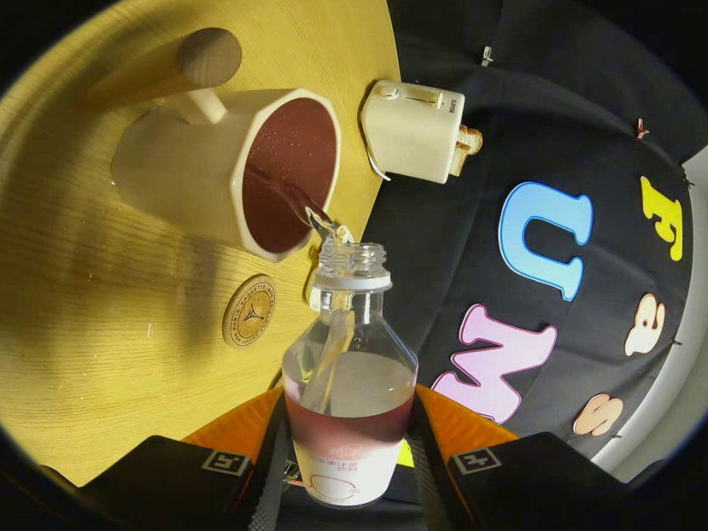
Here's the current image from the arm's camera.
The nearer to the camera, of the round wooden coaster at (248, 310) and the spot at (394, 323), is the round wooden coaster at (248, 310).
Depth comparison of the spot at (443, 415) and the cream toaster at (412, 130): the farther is the cream toaster at (412, 130).
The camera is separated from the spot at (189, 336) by 21.3cm.
